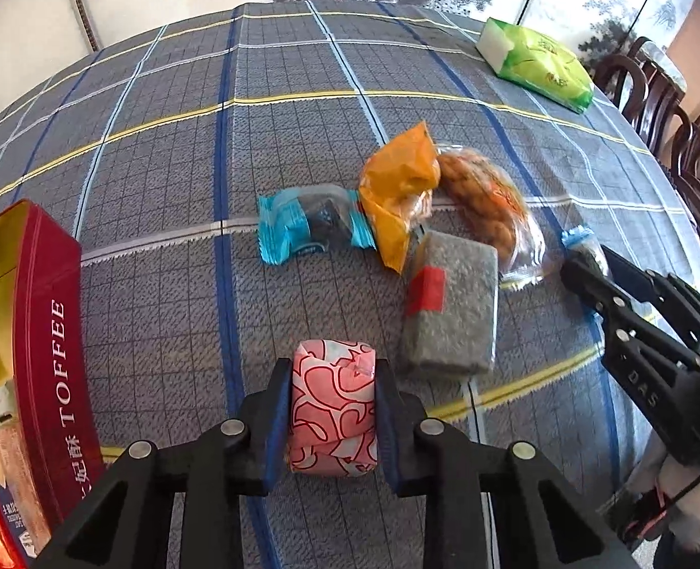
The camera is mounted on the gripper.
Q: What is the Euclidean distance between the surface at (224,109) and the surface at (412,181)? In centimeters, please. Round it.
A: About 15 centimetres, straight-line.
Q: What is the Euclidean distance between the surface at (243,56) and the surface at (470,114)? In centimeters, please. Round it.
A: About 21 centimetres, straight-line.
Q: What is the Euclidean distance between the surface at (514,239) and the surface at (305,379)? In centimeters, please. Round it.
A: About 12 centimetres, straight-line.
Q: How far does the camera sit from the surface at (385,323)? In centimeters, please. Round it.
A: Estimated at 14 centimetres.
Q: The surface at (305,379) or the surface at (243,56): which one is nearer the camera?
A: The surface at (305,379), it seems.
